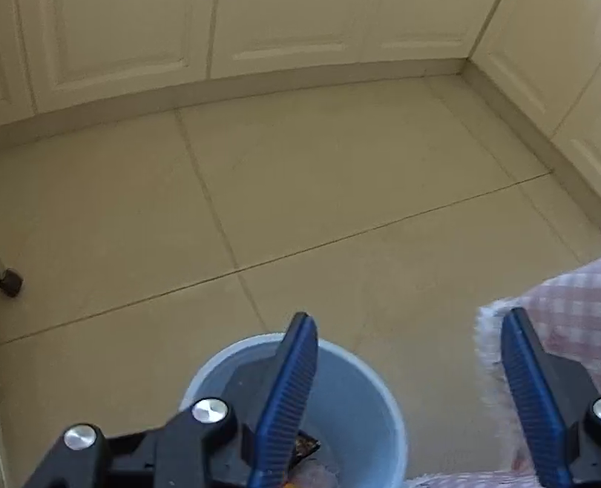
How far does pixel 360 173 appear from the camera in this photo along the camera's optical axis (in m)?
1.059

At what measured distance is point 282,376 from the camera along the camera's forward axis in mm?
99

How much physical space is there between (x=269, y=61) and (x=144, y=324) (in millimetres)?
685

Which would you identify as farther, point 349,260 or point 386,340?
point 349,260

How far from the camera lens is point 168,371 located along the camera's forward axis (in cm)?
73.2

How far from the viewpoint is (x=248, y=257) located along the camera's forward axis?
34.87 inches

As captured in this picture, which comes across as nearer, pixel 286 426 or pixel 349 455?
pixel 286 426

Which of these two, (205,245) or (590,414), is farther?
(205,245)

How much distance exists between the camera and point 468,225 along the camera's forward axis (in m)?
1.019

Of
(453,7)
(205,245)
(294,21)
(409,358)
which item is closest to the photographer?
(409,358)

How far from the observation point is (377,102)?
1227 millimetres

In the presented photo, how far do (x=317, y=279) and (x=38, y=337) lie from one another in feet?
1.795

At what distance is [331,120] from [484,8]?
1.984 feet

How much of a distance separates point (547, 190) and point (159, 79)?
3.517ft

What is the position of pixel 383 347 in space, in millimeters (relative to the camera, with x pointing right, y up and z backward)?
(148, -191, -815)

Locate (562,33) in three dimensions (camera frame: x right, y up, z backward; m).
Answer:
(0.690, 0.577, -0.993)

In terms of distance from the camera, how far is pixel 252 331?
0.801m

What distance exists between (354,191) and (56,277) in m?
0.669

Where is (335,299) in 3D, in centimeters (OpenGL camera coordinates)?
(6.5, -10.4, -86.0)

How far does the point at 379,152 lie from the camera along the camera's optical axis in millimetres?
1113

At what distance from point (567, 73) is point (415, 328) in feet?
2.693

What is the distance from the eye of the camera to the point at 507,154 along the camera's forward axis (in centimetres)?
120.3

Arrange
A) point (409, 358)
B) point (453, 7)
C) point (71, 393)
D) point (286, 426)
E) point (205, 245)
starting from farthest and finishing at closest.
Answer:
point (453, 7)
point (205, 245)
point (409, 358)
point (71, 393)
point (286, 426)
